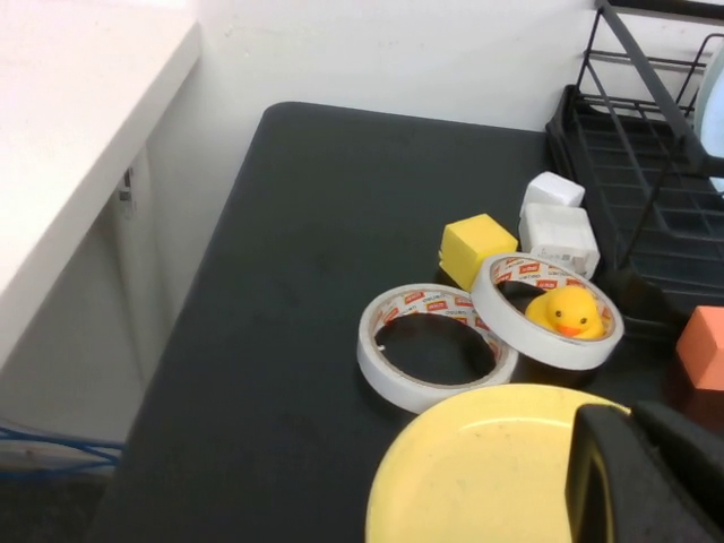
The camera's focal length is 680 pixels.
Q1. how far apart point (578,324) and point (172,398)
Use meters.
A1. 0.250 meters

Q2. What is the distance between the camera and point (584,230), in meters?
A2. 0.525 meters

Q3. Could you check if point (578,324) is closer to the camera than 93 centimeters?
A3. Yes

